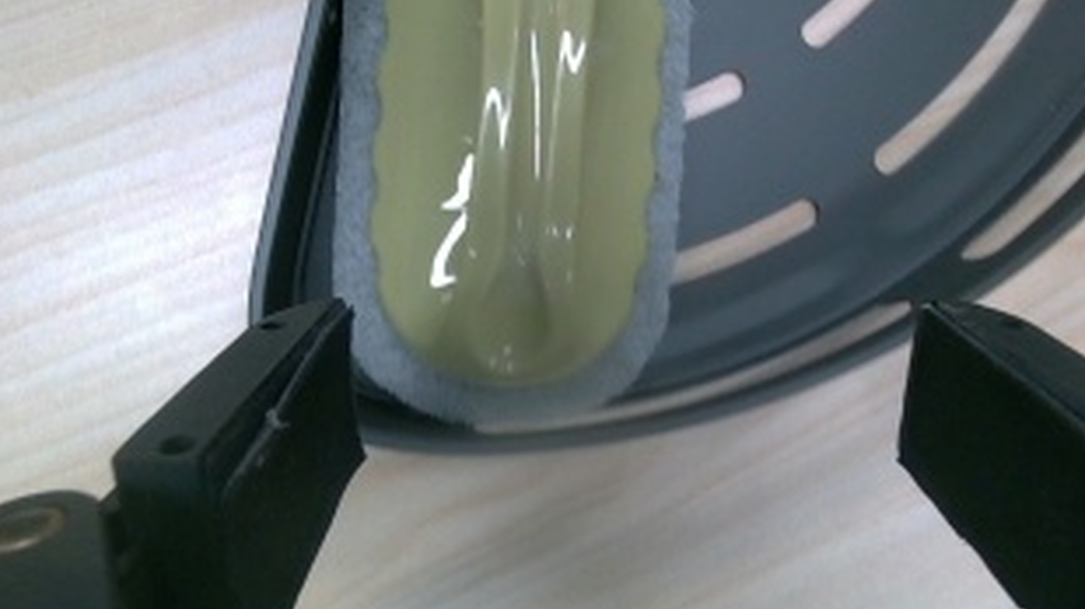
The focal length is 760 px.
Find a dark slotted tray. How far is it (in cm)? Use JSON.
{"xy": [796, 306], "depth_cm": 20.8}
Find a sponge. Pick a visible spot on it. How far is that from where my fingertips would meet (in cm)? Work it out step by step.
Where the fingertips would meet: pixel (621, 344), depth ≈ 11.4 cm
Sponge: pixel (516, 5), depth ≈ 14.9 cm
Forward = object depth − fingertip depth = 14.9 − 11.4 = 3.5 cm
Right of the fingertips ≈ -1.8 cm
Down from the fingertips ≈ -6.4 cm
Distance = √(forward² + right² + down²) = √(3.5² + (-1.8)² + (-6.4)²) = 7.5 cm
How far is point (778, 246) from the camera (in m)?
0.21
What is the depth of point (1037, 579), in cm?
7.5
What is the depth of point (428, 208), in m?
0.16
